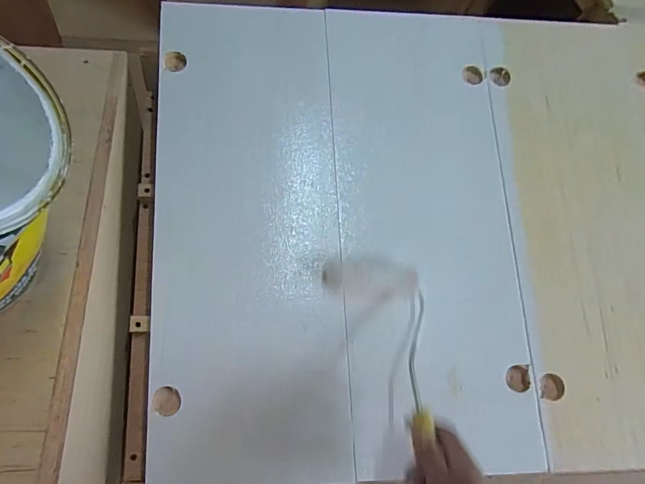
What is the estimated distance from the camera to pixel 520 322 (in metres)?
0.587

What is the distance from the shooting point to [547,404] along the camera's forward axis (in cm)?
56.3

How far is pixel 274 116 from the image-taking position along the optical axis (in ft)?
1.963

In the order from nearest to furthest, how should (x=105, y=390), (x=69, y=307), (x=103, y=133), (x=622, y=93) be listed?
(x=69, y=307) → (x=105, y=390) → (x=103, y=133) → (x=622, y=93)

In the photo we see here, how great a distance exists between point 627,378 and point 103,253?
2.274ft

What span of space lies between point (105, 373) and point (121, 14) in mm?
2483

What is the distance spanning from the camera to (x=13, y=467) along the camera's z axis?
0.289m

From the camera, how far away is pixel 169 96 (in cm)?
55.7

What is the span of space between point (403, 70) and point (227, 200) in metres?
0.344

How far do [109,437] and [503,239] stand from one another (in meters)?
0.586

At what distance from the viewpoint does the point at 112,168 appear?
1.611 feet

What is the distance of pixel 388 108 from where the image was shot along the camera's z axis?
65.2 centimetres

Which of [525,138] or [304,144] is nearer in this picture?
[304,144]

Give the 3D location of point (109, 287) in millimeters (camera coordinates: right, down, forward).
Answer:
(-264, 56, 463)

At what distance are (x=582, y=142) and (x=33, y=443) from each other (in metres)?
0.808

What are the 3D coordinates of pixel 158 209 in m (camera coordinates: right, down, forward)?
(-0.216, -0.042, 0.509)

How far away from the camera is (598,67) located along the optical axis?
74.0cm

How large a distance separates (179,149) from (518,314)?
0.509 m

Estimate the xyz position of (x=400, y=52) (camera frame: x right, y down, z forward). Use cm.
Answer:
(10.8, -28.3, 67.2)

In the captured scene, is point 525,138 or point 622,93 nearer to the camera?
point 525,138

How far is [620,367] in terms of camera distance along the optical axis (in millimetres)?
600

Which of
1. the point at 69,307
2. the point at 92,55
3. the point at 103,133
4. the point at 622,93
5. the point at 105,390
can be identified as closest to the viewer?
the point at 69,307

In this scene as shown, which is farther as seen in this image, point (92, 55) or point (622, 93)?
point (622, 93)
